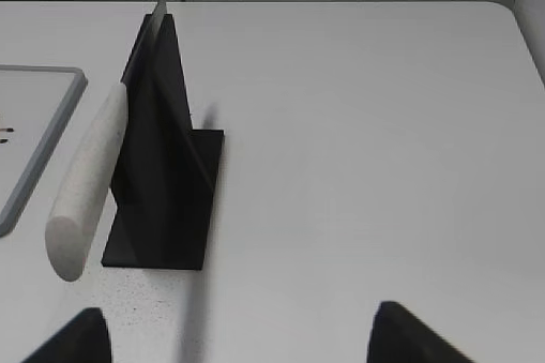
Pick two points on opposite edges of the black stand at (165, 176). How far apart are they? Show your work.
Real size ≈ 16.9 cm
Edge pixels: (154, 267), (180, 59)
Size in pixels = √((180 - 154)² + (267 - 59)²) = 210 px
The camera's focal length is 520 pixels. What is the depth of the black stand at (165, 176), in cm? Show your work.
Depth = focal length × real size / size in pixels = 520 × 16.9 / 210 = 41.8 cm
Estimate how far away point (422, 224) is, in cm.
41.5
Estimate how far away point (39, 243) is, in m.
0.42
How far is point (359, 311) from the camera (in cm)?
37.0
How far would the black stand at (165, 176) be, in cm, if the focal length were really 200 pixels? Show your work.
Depth = focal length × real size / size in pixels = 200 × 16.9 / 210 = 16.1 cm
